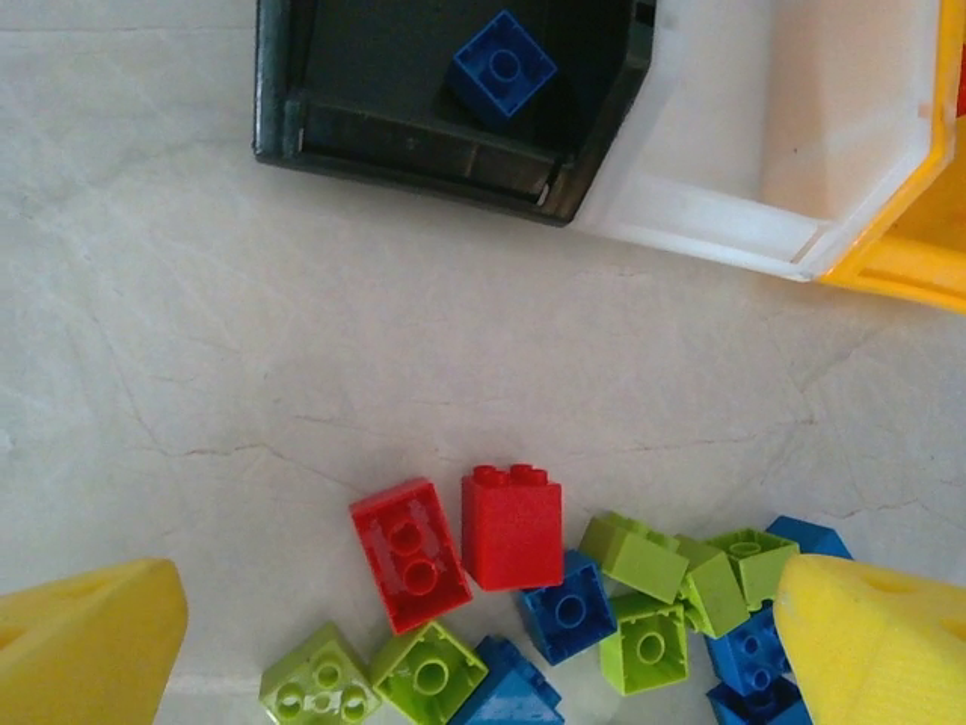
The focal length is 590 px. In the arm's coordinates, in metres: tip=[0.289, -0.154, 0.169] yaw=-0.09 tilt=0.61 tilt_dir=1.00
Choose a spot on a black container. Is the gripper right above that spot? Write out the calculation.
Black container: pixel (406, 142)
Going straight down, the gripper lands at: (359, 481)
Offset right in the image ~ 0.010 m
Offset up in the image ~ 0.120 m
Image right, in the arm's axes = (cos(yaw), sin(yaw)) = (cos(-0.09), sin(-0.09)) = (0.996, -0.090)
Image up, in the arm's axes = (-sin(yaw), cos(yaw)) = (0.090, 0.996)
Move = offset right * image right + offset up * image up = 0.010 * (0.996, -0.090) + 0.120 * (0.090, 0.996) = (0.021, 0.119) m
Target = tip + move = (0.289, -0.154) + (0.021, 0.119) = (0.310, -0.035) m
Length of the move = sqrt(0.021**2 + 0.119**2) = 0.121 m
Lined up (within 0.02 m)? 0.121 >= 0.02, so no
